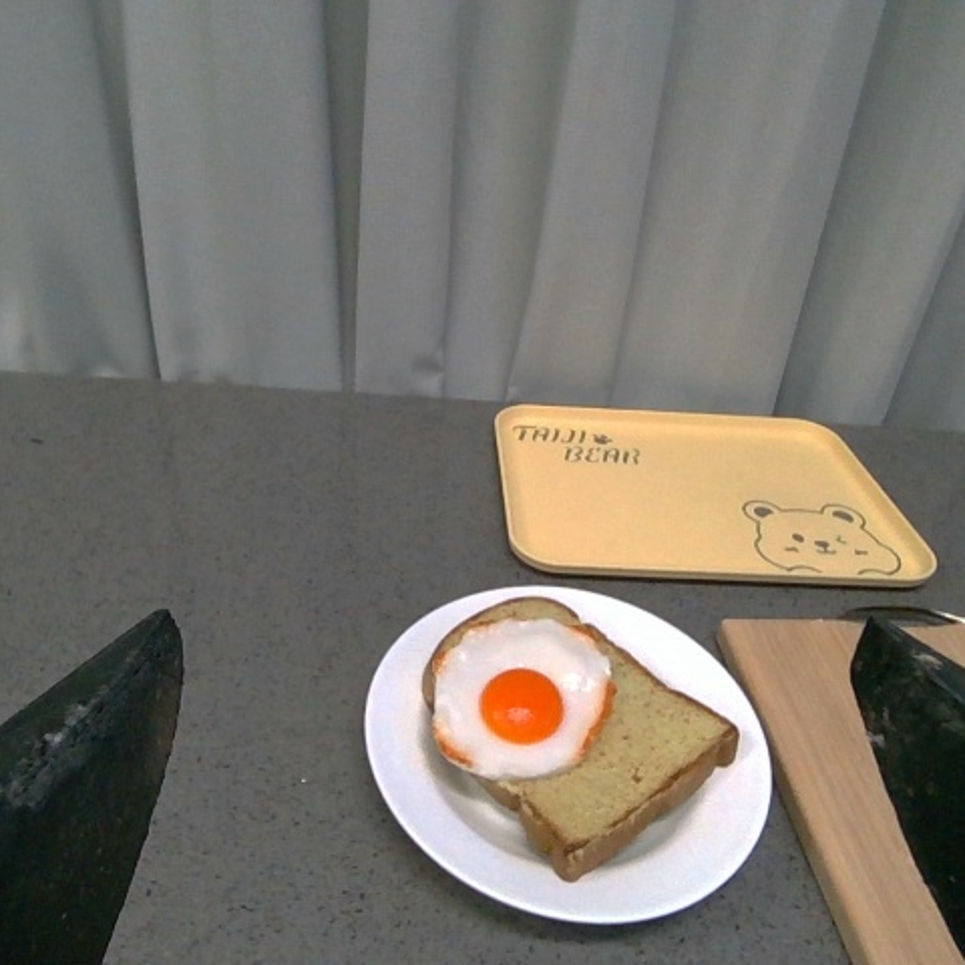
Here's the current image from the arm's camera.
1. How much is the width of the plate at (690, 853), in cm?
19.8 cm
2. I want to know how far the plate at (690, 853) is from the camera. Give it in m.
0.356 m
